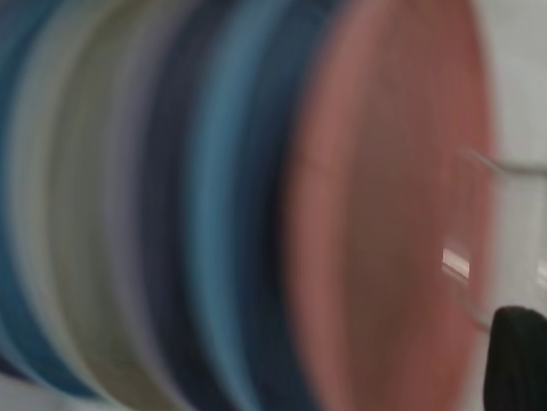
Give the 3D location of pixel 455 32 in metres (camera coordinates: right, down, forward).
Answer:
(0.082, -0.079, 0.315)

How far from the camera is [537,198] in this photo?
37.4 cm

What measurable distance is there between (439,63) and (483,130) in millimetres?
63

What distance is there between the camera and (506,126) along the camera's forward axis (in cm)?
38.7

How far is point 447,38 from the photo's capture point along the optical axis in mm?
310

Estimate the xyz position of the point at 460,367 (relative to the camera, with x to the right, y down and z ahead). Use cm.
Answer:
(8.8, 7.6, 32.7)

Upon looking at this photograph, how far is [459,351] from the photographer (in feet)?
1.08

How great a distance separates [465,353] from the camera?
33.4 cm

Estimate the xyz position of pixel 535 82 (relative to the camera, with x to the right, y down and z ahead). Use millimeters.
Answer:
(144, -68, 384)

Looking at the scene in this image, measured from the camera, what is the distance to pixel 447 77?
31.8 centimetres

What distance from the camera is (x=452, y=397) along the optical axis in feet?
1.03

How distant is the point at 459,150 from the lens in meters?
0.34

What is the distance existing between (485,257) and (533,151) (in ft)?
0.22

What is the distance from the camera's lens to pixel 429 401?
0.29 m
